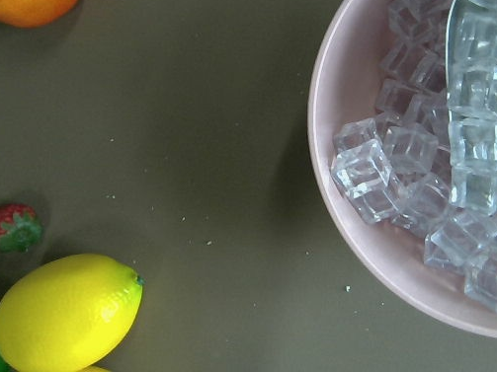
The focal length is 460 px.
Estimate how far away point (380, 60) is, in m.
0.286
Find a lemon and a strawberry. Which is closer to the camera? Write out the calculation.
Lemon: at (67, 312), depth ≈ 26.2 cm
Strawberry: at (11, 227), depth ≈ 29.9 cm
Depths: 26.2 < 29.9
Closer to the camera: lemon
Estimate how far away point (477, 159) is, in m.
0.221
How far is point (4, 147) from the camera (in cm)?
32.4
